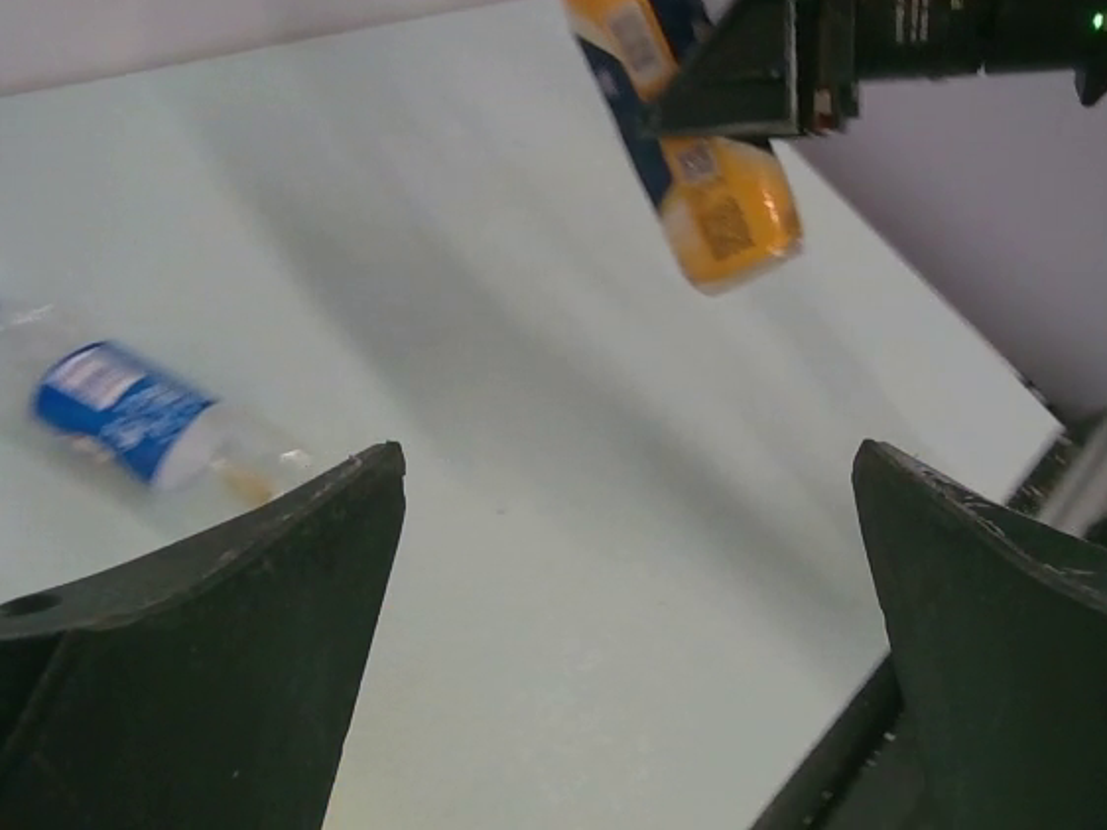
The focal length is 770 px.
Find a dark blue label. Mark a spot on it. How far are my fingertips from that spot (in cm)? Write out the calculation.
Where the fingertips would meet: pixel (627, 454), depth: about 14.9 cm
Dark blue label: pixel (107, 397), depth: about 41.0 cm
Forward = object depth - fingertip depth = 41.0 - 14.9 = 26.1 cm
Right of the fingertips: about -28.3 cm
Down from the fingertips: about 0.1 cm
Straight-line distance = sqrt(forward^2 + right^2 + down^2) = sqrt(26.1^2 + (-28.3)^2 + 0.1^2) = 38.5 cm
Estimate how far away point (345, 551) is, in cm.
11.9
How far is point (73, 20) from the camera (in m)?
0.54
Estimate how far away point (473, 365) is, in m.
0.56
